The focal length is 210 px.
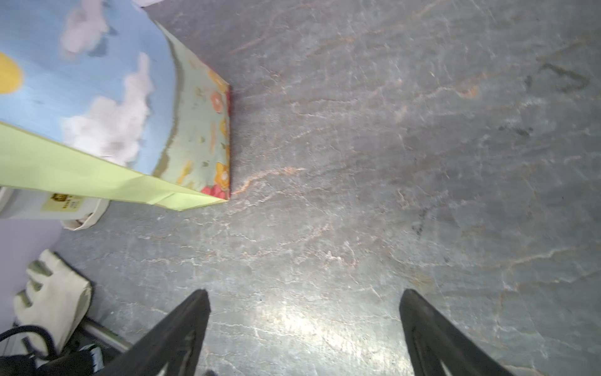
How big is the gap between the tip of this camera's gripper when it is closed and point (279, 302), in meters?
0.209

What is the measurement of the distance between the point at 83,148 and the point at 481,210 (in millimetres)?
381

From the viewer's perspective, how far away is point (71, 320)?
0.389 metres

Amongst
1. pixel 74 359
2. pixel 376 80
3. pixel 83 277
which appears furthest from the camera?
pixel 83 277

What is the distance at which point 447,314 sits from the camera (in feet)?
0.699

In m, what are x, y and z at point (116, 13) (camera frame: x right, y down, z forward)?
(-0.165, -0.137, 0.184)

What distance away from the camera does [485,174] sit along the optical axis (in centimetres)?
22.6

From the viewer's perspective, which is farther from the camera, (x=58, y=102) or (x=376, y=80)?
(x=376, y=80)

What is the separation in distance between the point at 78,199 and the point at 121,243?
0.117 meters

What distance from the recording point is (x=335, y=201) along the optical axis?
27.8cm

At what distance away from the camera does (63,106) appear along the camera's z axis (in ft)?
0.520

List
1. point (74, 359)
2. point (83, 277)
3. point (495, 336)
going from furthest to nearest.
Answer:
point (83, 277) > point (74, 359) > point (495, 336)

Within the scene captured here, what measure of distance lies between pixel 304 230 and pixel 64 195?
0.459 meters

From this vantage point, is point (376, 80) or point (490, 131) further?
point (376, 80)

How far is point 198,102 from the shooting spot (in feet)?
0.911

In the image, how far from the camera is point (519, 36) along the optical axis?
24.3 cm

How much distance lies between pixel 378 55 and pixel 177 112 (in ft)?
0.902

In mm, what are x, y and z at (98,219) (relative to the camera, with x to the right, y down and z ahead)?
(-443, 79, 454)

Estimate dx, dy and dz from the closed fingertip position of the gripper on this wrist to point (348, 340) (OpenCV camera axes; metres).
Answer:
(0.051, 0.119, 0.145)

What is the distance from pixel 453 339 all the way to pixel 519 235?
0.218 meters

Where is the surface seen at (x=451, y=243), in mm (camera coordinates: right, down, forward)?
(157, 62, 224)

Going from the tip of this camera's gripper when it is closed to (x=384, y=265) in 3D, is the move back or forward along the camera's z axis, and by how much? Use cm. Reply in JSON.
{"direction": "forward", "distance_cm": 14.8}

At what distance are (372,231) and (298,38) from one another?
0.318 meters

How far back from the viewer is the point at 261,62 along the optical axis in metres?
0.379

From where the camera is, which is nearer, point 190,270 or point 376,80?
point 376,80

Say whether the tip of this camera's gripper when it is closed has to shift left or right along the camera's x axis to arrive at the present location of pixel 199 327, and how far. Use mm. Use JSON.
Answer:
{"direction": "left", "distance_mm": 46}

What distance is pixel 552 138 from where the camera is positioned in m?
0.213
